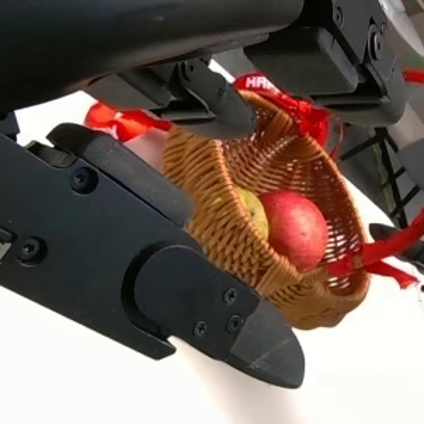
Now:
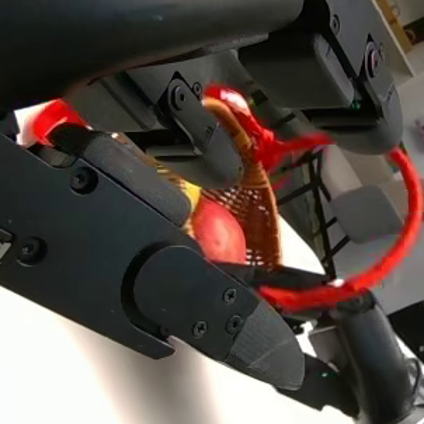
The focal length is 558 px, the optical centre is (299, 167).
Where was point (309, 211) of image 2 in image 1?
[377, 163]
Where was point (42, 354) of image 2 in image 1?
[132, 354]
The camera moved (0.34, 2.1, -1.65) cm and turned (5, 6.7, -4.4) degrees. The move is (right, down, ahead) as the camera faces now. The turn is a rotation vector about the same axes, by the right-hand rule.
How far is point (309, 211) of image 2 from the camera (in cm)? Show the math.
Same point in image 1: (377, 163)
Lens distortion: small
With the camera's turn undone = (377, 163) rotated by (-5, -6.7, 4.4) degrees = (310, 215)
Disparity in y = 215 - 211 = 4 px, too small to triangulate
Depth by eye: about 350.9 cm
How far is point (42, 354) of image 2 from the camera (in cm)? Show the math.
Same point in image 1: (132, 354)
Lens distortion: small
With the camera's turn undone = (132, 354) rotated by (-5, -6.7, 4.4) degrees = (34, 403)
Disparity in y = 403 - 354 = 49 px
Pixels from centre = 403 - 167 = 236 px
Depth = (focal length * move down - pixels from centre * move ahead) / disparity = (558 * 2.1 - 236 * (-1.65)) / 49 = (1171.8 - (-389.4)) / 49 = 1561.2 / 49 = 31.9 cm
